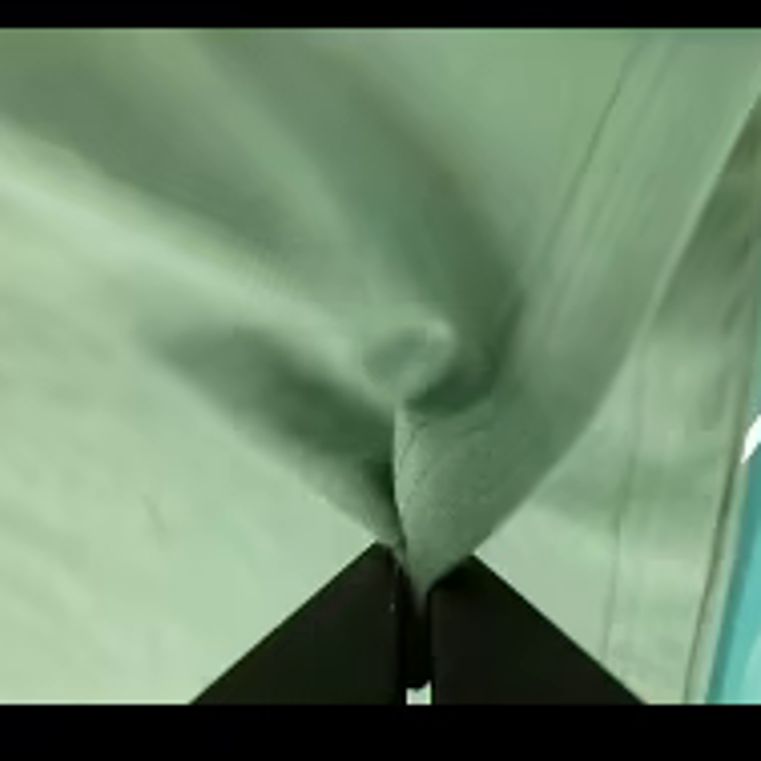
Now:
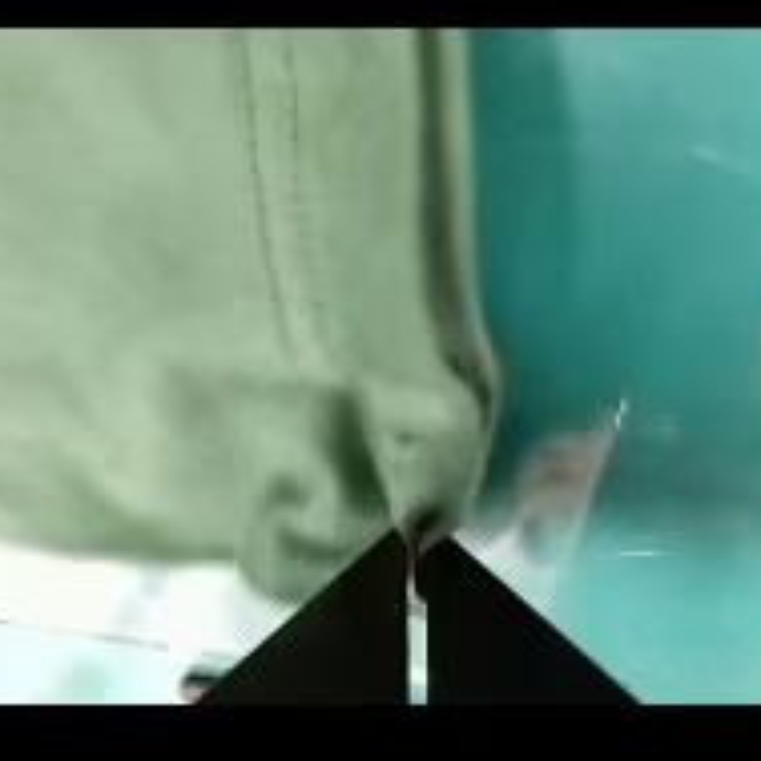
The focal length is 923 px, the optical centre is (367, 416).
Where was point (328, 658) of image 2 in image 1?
on the gripper
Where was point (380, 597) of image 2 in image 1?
on the gripper
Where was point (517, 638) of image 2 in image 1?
on the gripper
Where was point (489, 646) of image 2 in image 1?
on the gripper
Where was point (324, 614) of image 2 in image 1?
on the gripper
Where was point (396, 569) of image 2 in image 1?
on the gripper
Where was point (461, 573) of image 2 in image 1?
on the gripper
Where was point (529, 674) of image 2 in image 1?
on the gripper
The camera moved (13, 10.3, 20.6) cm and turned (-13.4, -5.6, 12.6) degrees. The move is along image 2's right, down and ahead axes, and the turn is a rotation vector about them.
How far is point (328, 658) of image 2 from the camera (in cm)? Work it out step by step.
Same point in image 1: it moves with the camera, so can't triangulate
Estimated depth ≈ 11.5 cm
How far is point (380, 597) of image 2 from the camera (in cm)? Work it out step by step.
Same point in image 1: it moves with the camera, so can't triangulate
Estimated depth ≈ 13.5 cm
